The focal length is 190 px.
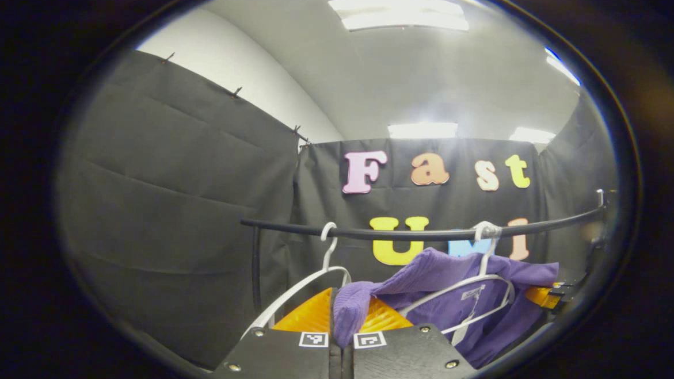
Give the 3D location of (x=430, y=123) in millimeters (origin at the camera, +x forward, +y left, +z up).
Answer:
(2798, -1665, 1338)

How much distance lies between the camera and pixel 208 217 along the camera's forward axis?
68.5cm

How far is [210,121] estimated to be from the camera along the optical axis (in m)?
0.777

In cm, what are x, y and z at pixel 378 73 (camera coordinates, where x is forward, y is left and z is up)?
(193.2, -54.7, 173.4)

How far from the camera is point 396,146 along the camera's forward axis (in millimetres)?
1259

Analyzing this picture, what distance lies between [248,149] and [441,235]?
109.9cm

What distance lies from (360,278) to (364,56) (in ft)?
8.333

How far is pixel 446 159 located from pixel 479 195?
36.7 centimetres

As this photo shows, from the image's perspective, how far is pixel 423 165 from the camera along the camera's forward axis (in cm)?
113.0

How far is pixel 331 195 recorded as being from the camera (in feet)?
3.953

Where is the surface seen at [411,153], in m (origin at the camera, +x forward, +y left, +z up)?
(1.196, -0.525, 0.286)

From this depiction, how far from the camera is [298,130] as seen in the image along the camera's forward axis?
1.590m

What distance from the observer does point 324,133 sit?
101.74 inches

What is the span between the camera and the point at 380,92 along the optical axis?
90.73 inches

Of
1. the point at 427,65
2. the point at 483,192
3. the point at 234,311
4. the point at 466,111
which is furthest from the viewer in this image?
the point at 466,111

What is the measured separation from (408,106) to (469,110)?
1.075 meters

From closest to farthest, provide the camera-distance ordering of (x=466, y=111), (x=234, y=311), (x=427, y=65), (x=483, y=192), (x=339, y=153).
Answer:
(x=234, y=311) → (x=483, y=192) → (x=339, y=153) → (x=427, y=65) → (x=466, y=111)

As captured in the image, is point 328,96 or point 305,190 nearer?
point 305,190

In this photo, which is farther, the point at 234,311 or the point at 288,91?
the point at 288,91

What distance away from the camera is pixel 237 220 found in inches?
32.64

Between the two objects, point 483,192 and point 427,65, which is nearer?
point 483,192

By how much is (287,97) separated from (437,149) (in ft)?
5.620

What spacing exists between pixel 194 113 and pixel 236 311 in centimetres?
120.6
